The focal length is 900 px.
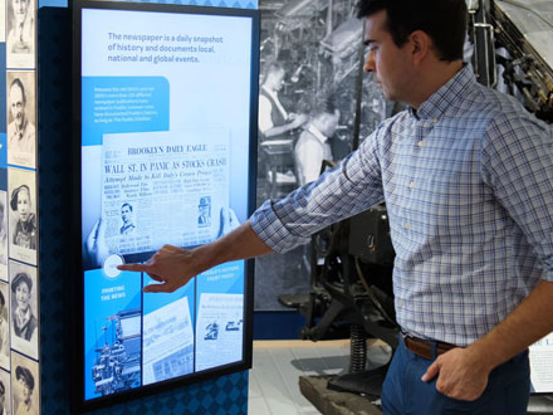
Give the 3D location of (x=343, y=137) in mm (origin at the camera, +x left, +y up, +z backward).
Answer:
(-450, 467, -6064)

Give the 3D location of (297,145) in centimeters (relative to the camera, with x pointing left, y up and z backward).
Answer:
(-14, 41, -600)

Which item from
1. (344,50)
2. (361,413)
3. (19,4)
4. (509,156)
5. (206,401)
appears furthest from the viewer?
(344,50)

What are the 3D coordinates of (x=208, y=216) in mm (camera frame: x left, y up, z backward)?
(237, -33, -3119)

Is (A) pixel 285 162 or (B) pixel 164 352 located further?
(A) pixel 285 162

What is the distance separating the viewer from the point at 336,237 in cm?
508

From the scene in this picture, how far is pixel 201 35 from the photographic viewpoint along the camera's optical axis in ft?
9.79

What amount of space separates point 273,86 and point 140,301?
312 cm

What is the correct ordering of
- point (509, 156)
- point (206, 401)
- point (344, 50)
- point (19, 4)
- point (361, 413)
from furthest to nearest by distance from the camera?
point (344, 50) → point (361, 413) → point (206, 401) → point (19, 4) → point (509, 156)

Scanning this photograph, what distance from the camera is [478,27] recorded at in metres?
4.68

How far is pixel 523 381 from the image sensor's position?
2.19m

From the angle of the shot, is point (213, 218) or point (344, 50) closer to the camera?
point (213, 218)

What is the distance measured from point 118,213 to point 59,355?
506 millimetres

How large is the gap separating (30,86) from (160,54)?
0.42 meters

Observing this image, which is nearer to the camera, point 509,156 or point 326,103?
point 509,156

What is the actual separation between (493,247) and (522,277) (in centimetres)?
11

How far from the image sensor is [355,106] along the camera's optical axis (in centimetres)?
607

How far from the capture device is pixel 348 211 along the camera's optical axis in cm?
259

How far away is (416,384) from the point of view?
7.32 feet

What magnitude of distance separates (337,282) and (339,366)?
0.85 metres

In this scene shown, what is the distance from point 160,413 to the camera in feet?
10.5

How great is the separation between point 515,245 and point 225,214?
4.16 ft

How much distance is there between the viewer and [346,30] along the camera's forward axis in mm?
5917
